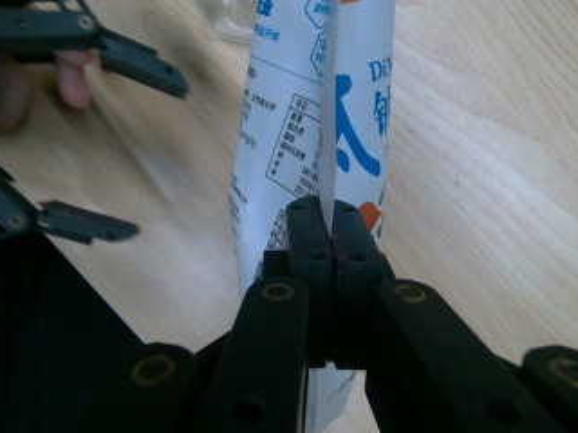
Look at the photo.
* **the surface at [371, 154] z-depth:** 12cm
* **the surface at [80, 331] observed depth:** 29cm
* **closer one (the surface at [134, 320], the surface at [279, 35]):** the surface at [279, 35]
